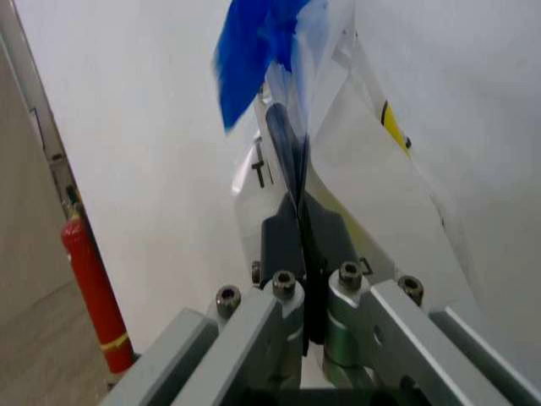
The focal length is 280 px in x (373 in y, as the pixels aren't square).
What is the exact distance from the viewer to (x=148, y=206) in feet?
2.197

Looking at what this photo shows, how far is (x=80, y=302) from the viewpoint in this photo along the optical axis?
154.6 centimetres

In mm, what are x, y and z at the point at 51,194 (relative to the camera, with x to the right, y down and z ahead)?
(-1509, -57, 1885)

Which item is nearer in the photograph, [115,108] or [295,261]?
[295,261]

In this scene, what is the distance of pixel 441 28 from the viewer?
1.052 ft

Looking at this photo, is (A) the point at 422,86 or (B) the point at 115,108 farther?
(B) the point at 115,108

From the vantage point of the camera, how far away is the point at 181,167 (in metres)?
0.581

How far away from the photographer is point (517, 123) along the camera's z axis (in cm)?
31.0

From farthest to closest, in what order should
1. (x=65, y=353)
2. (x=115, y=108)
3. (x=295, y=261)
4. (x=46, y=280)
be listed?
(x=46, y=280) → (x=65, y=353) → (x=115, y=108) → (x=295, y=261)

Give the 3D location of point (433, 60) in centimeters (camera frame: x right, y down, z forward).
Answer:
(20.2, -13.2, 33.2)

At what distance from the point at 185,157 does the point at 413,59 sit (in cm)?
42.5

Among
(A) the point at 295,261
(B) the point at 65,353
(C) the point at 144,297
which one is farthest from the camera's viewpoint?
(B) the point at 65,353

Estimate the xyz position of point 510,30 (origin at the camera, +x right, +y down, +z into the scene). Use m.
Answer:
(0.263, -0.141, 0.294)

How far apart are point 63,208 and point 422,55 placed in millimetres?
2317

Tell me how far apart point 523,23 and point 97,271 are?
3.494ft

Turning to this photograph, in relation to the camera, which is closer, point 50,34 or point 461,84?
point 461,84

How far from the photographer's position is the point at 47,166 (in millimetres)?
1893

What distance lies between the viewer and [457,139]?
0.341 m

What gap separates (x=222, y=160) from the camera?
1.718 ft

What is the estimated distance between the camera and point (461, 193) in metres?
0.353

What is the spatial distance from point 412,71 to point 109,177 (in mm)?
711

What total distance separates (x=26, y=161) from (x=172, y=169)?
184.6cm

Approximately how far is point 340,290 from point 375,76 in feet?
1.115
